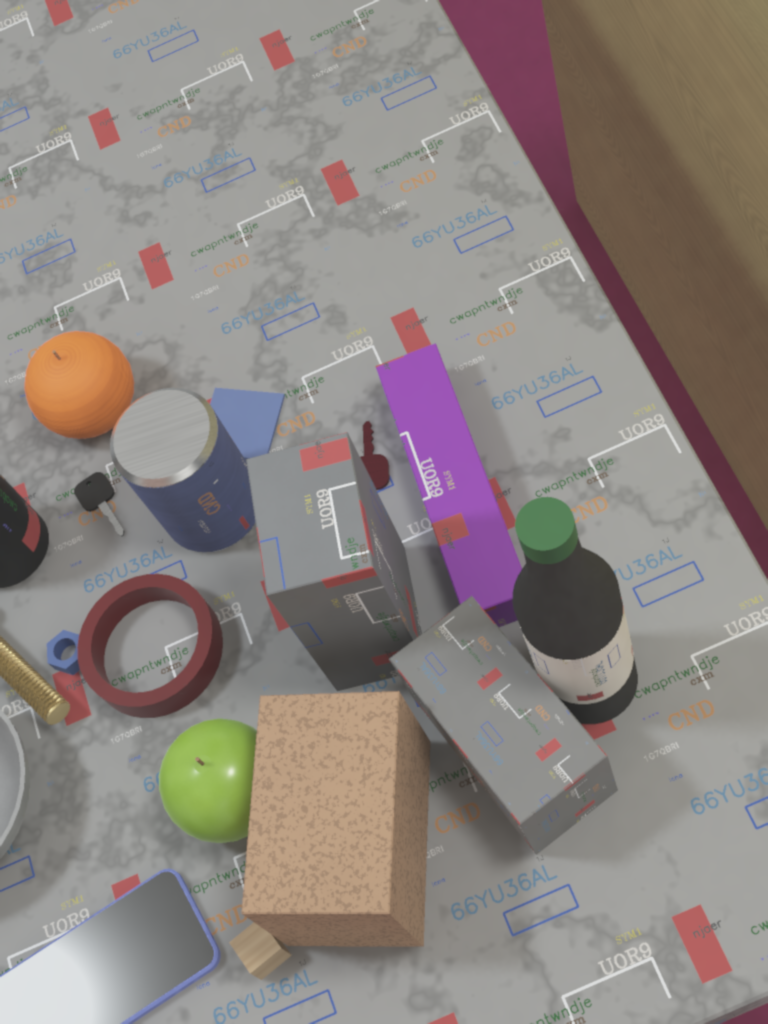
i need the depth for the can at pixel (185,469)
[A] 4.075m
[B] 8.323m
[C] 0.977m
[D] 1.995m
C
How far does the camera sit from the key at pixel (374,460)?
[A] 1.981m
[B] 1.073m
B
I want to know how far the block at pixel (259,950) is from the surface at (71,235).
[A] 0.364m
[B] 0.606m
B
Which sits further from the lens, the tile at pixel (248,418) or the block at pixel (259,950)?
[A] the block
[B] the tile
B
What's the camera's distance to the surface at (717,484)?
[A] 0.843m
[B] 8.429m
[C] 1.817m
[D] 3.913m
C
